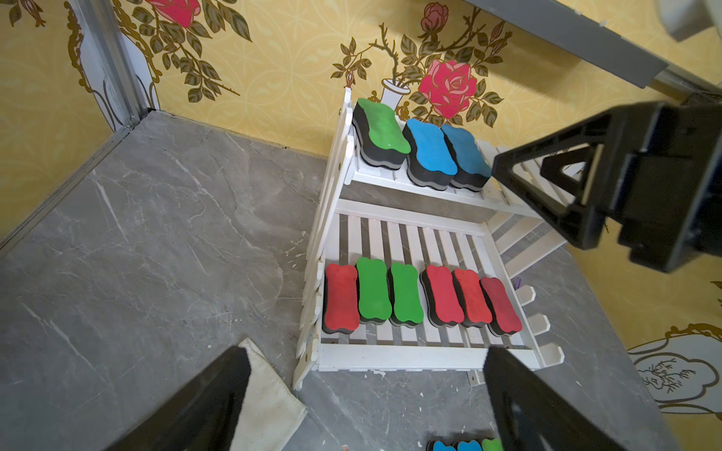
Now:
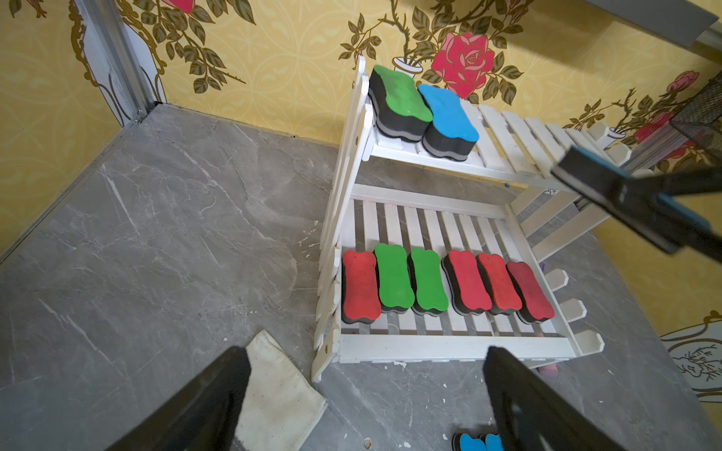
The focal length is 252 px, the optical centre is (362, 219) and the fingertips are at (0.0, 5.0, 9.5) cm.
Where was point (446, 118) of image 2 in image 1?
[429, 153]
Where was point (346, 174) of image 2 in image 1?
[331, 193]
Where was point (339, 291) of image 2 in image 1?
[320, 302]
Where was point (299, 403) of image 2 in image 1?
[280, 410]
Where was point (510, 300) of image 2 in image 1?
[481, 313]
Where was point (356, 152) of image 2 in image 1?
[339, 176]
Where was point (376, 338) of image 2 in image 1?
[354, 347]
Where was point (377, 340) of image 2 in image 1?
[355, 349]
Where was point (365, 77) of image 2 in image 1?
[349, 109]
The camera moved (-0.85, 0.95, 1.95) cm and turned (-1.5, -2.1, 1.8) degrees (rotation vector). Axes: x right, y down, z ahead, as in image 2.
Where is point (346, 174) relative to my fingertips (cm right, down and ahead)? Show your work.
Match in image 1: (331, 193)
Lens distortion: small
Corrected for the turn = (331, 193) rotated by (1.5, 2.1, -1.8) degrees = (339, 187)
Shift in y = 187 - 174 = 13 px
Pixels from centre = 187 - 219 = -32 px
Depth = (focal length * move down - pixels from centre * move ahead) / shift = (252 * 0.95 - (-32) * 1.95) / 13 = (239.4 - (-62.4)) / 13 = 301.8 / 13 = 23.2 cm
Right of the camera ~ -1.4 cm
Down from the camera ~ -3.8 cm
Offset = (right, down, depth) - fingertips = (-1.4, -3.8, 23.2) - (0.0, 5.0, 9.5) = (-1.4, -8.8, 13.7) cm
If I closed now, would that point be between the fingertips? no
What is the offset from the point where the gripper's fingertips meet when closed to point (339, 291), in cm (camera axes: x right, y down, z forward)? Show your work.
Match in image 1: (320, 302)
Lens distortion: small
Corrected for the turn = (320, 302) rotated by (1.5, 2.1, -1.8) degrees = (332, 295)
Shift in x = 332 - 339 = -7 px, too small to triangulate
Depth ~ 22.4 cm
Right of the camera ~ -2.1 cm
Down from the camera ~ 6.0 cm
Offset = (right, down, depth) - fingertips = (-2.1, 6.0, 22.4) - (0.0, 5.0, 9.5) = (-2.1, 1.0, 12.9) cm
If I closed now, would that point be between the fingertips? no
